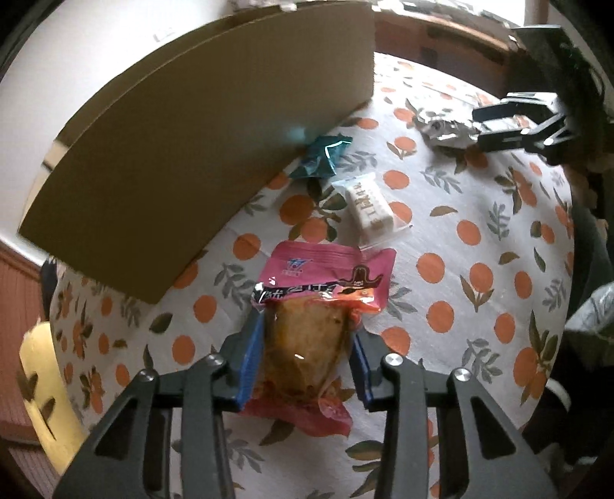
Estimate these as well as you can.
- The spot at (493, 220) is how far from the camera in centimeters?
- about 13.8 cm
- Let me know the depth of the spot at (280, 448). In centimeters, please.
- about 10.2 cm
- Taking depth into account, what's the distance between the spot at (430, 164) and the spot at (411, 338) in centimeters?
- about 14.1 cm
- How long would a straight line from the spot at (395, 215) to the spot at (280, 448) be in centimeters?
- about 16.7 cm
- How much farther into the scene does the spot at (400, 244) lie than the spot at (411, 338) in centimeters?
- about 2.5 cm
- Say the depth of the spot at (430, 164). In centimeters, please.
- about 16.8 cm
